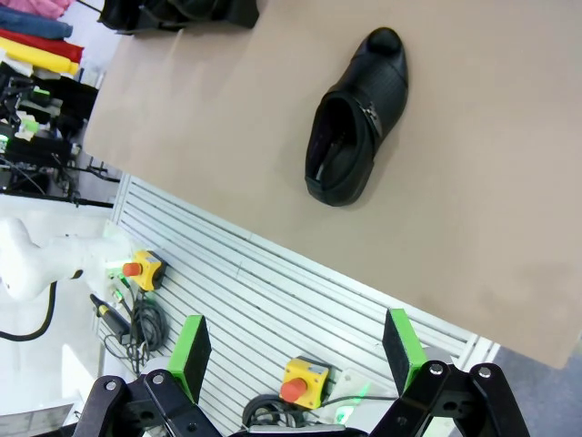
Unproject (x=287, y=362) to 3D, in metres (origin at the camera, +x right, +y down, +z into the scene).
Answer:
(-0.006, 0.282, 0.641)

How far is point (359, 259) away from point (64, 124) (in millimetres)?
3301

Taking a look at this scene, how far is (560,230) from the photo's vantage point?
0.321 metres

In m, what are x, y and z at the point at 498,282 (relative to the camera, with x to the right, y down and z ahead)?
(0.264, 0.073, 0.359)

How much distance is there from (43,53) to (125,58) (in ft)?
3.228

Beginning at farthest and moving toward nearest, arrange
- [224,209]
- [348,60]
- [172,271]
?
[172,271]
[224,209]
[348,60]

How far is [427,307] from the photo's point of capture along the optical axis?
1.315 feet

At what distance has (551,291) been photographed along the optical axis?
0.323 m

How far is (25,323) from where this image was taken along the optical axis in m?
1.413

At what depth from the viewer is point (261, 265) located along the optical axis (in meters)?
0.678

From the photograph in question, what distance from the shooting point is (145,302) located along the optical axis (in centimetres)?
81.8

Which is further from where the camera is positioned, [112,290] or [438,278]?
[112,290]

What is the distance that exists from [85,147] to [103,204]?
1.176ft

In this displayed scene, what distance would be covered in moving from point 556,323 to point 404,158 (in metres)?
0.309

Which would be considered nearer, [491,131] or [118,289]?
[491,131]

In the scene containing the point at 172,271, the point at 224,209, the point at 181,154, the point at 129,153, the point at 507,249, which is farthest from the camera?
the point at 172,271

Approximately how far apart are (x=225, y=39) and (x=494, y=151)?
1.744 ft

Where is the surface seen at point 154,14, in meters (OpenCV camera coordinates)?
(-0.265, -0.410, 0.513)

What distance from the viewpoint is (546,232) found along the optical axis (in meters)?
0.331

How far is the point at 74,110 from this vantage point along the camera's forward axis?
1.640 metres

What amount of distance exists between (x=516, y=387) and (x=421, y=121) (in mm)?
1215

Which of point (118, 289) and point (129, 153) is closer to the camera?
point (129, 153)

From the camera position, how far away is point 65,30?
4.075ft
